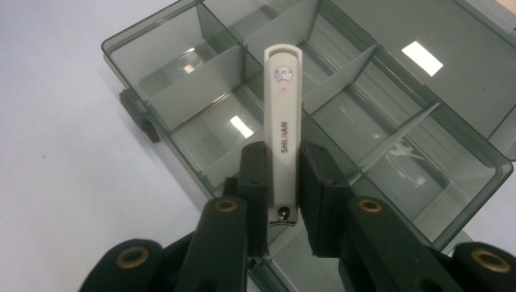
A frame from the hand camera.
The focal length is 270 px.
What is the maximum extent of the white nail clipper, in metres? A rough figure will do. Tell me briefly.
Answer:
Best guess, 0.06 meters.
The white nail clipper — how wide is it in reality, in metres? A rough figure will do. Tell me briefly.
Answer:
Probably around 0.01 meters.
